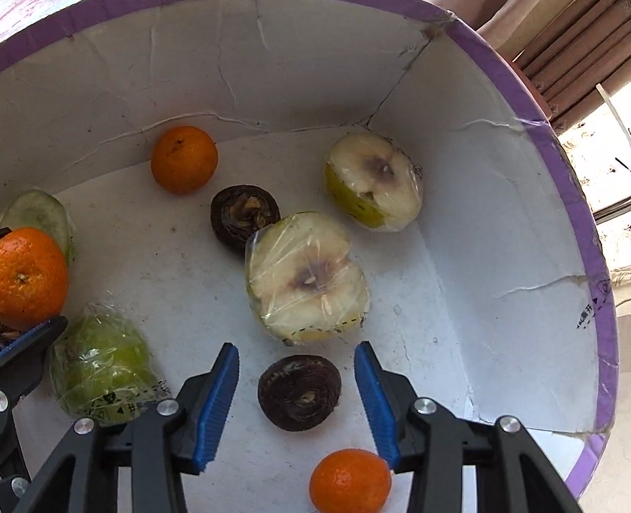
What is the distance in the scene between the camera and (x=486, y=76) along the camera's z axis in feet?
0.380

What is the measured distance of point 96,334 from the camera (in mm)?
103

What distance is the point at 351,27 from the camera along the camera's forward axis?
0.382 feet

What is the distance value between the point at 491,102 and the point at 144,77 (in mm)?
173

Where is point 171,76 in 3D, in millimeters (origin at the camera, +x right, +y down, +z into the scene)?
(-67, -88, 111)

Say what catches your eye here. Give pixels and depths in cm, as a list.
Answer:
- box (520, 107): 11.1 cm
- dark fruit (299, 392): 12.5 cm

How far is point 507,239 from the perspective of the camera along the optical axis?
14.3 cm

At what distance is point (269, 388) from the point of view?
0.123 metres

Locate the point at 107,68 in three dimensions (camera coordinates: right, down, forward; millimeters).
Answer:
(-88, -85, 86)

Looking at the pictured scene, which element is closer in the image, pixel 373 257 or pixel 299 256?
pixel 299 256

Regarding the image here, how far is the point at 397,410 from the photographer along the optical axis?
7.4 cm

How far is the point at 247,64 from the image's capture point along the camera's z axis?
12.5 centimetres

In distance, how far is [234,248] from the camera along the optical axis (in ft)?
0.488

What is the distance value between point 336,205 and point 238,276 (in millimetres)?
75

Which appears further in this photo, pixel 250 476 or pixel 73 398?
pixel 250 476

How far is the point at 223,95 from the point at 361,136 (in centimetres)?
8.5

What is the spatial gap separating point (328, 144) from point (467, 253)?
116mm
